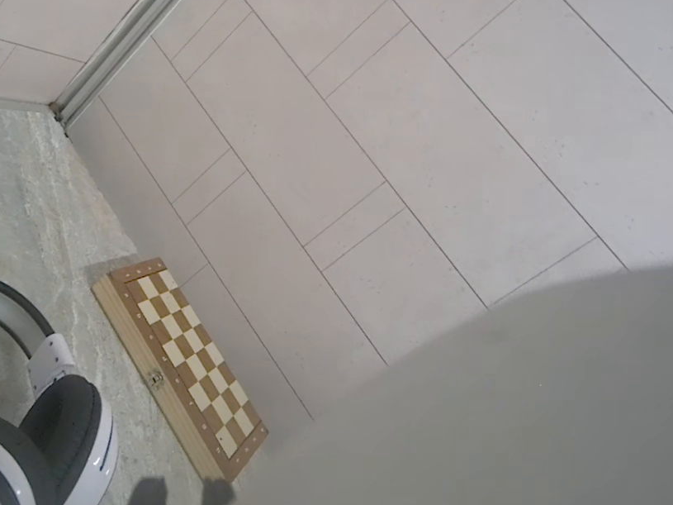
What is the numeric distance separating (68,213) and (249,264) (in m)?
0.257

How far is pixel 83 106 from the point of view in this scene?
30.38 inches

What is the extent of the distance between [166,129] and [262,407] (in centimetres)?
39.0

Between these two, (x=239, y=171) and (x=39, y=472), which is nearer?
(x=39, y=472)

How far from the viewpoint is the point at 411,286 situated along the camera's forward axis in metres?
0.735

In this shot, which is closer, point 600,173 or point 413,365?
point 413,365

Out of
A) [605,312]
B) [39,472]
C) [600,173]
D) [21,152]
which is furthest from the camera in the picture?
[600,173]

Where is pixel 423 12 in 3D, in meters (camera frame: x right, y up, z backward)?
(0.095, 0.265, -0.684)

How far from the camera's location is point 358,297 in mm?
749

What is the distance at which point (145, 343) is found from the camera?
57.7cm

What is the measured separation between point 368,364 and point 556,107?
351 millimetres

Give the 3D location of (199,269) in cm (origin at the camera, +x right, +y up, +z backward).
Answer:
(-20.0, -2.4, -78.4)

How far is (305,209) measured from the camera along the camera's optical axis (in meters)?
0.745

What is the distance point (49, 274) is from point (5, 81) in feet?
0.951

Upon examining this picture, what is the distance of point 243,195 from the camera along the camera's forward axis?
75.6 cm

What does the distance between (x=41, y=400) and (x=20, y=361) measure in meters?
0.104

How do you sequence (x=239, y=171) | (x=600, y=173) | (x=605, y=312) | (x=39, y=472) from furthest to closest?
(x=239, y=171)
(x=600, y=173)
(x=39, y=472)
(x=605, y=312)

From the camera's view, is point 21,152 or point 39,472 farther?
point 21,152

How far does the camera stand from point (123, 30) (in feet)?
2.396

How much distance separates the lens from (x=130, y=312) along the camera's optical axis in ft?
1.899

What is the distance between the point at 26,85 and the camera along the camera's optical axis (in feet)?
2.218

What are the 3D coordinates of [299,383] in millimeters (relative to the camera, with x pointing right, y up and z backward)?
(-59, -163, -780)

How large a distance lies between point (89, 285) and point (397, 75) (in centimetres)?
43.5
